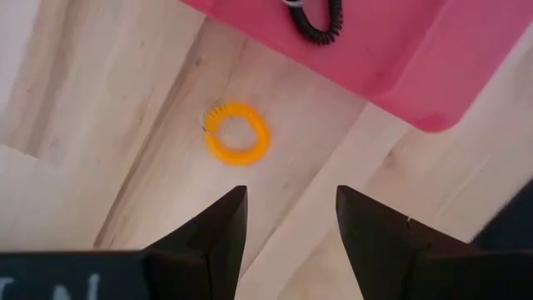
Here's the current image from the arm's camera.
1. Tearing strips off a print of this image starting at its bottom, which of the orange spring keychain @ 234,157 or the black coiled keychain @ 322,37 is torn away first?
the orange spring keychain
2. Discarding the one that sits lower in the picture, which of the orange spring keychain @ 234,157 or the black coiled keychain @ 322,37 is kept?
the black coiled keychain
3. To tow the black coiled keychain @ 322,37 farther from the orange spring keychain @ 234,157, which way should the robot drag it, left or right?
right
